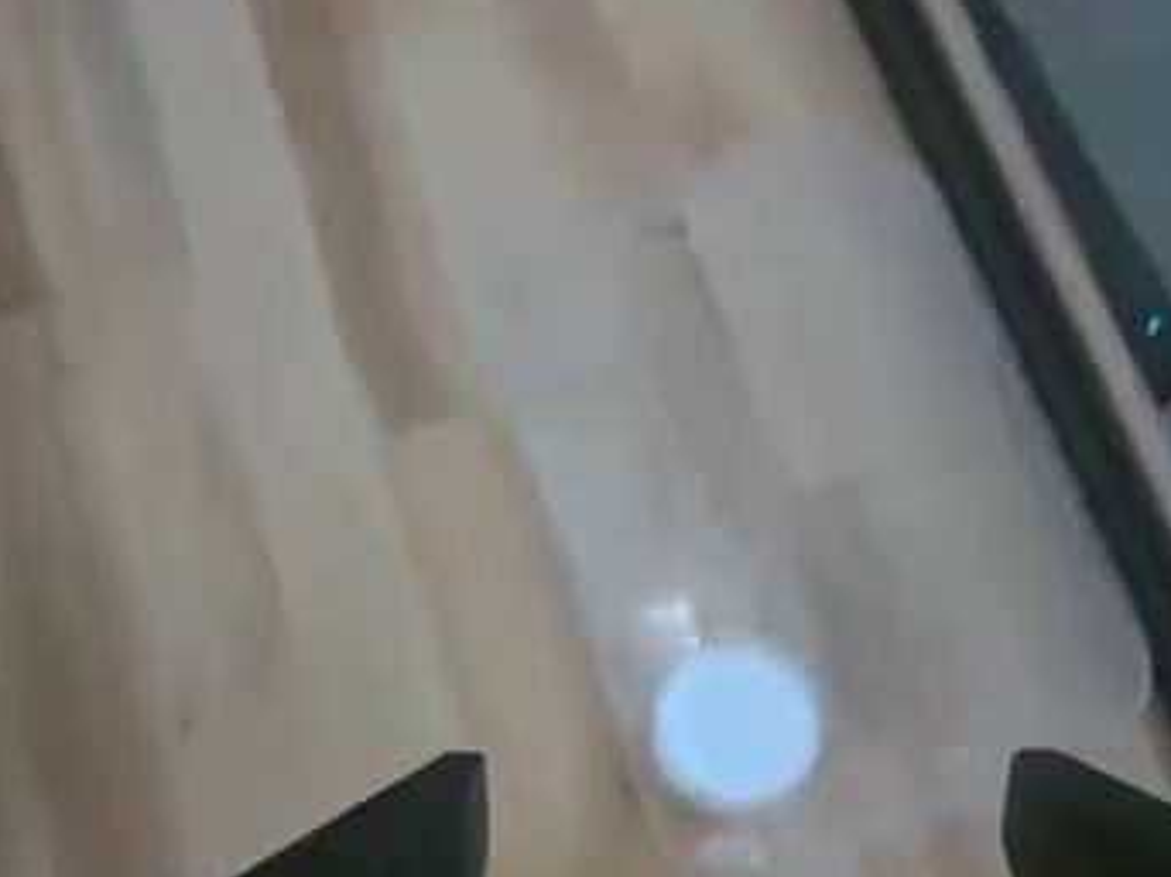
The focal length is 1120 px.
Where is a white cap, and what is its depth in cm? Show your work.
Pixel: (734, 697)
Opposite edges: (655, 729), (820, 729)
Size in pixels = 820 − 655 = 165 px
True size ≈ 4.5 cm
Depth = focal length × true size / size in pixels = 1120 × 4.5 / 165 = 30.5 cm
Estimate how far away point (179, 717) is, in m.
0.35
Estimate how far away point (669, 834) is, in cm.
35.7
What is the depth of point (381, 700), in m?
0.36
